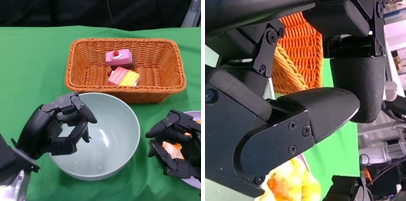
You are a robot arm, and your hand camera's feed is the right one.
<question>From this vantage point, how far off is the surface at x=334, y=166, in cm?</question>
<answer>Somewhere near 68.1 cm.</answer>
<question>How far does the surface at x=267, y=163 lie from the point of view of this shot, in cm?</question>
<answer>That's 11.1 cm.</answer>
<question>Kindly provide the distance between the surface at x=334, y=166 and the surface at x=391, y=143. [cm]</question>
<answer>249.3 cm or so.</answer>
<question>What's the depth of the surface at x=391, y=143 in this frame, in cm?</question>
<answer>Roughly 302.3 cm.</answer>
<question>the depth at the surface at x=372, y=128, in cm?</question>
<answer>Its depth is about 325.3 cm.</answer>
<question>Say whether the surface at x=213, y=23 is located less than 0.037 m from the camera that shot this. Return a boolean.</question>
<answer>false</answer>
